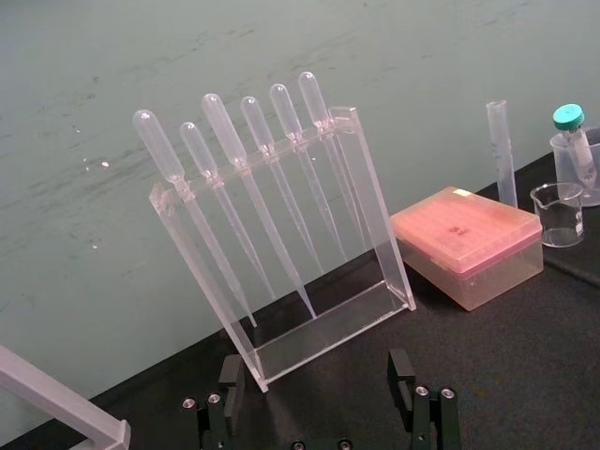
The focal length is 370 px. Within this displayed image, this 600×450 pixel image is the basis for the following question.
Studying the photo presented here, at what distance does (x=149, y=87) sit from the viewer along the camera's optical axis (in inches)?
20.70

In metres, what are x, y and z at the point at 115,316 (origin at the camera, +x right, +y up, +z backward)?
(-0.307, -0.150, -0.606)

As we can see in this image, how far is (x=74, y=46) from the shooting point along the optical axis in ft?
1.598

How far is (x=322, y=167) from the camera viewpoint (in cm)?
62.9

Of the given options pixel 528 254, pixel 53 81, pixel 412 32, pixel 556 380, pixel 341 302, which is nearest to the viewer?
pixel 556 380

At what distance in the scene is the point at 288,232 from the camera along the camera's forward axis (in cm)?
63.7

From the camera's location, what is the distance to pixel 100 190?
1.778 ft

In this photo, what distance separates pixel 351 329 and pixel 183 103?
0.408 metres

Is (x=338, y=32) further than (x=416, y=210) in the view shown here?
Yes

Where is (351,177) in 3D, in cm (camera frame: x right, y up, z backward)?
(4.0, 4.0, -31.1)

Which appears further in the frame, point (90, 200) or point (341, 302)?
point (90, 200)

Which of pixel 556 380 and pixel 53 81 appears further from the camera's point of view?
pixel 53 81

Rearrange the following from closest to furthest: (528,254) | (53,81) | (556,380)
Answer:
1. (556,380)
2. (528,254)
3. (53,81)

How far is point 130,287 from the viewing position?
597 mm

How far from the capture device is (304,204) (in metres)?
0.637

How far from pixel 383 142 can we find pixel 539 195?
1.147ft

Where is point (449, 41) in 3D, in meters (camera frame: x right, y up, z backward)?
(0.246, 0.309, -0.621)

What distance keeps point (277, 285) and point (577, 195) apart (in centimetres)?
46.5

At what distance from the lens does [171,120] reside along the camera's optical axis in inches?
21.46

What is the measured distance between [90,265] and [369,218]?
1.526 feet

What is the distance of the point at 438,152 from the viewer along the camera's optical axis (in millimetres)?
682

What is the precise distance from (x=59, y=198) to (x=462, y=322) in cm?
54.3

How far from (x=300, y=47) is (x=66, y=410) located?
531mm
